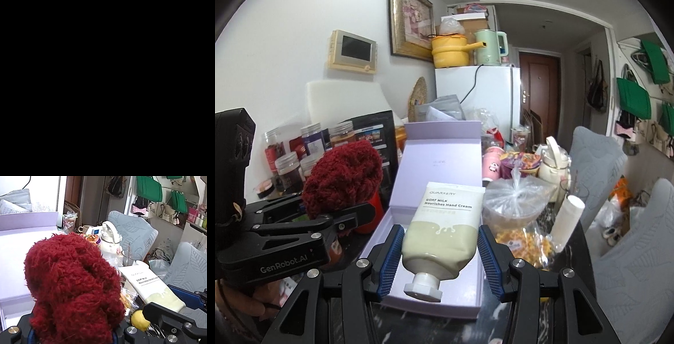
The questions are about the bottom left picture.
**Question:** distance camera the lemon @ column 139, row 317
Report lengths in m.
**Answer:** 0.351 metres.

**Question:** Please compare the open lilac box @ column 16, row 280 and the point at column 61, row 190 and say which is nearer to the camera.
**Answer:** The open lilac box @ column 16, row 280.

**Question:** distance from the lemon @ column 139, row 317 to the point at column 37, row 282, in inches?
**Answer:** 13.2 inches.

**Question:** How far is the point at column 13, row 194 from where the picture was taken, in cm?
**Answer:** 44.0 centimetres.

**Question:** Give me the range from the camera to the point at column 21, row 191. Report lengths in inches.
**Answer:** 17.6 inches.

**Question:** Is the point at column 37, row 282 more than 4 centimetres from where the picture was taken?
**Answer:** Yes.

